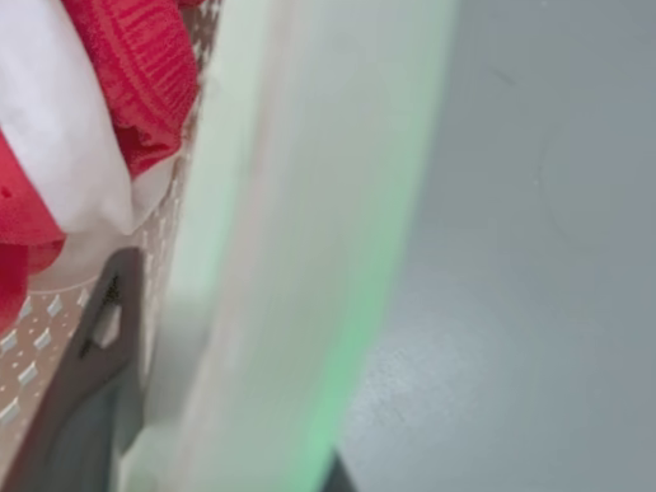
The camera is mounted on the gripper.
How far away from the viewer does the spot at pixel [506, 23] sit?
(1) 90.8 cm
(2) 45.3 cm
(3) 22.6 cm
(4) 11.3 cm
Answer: 3
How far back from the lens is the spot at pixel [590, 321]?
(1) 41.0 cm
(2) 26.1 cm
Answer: 2
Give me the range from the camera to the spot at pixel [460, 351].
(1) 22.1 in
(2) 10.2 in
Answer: 2
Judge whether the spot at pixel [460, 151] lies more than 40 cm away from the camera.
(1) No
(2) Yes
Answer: 1
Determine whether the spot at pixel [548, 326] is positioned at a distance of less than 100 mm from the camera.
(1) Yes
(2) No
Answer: 2
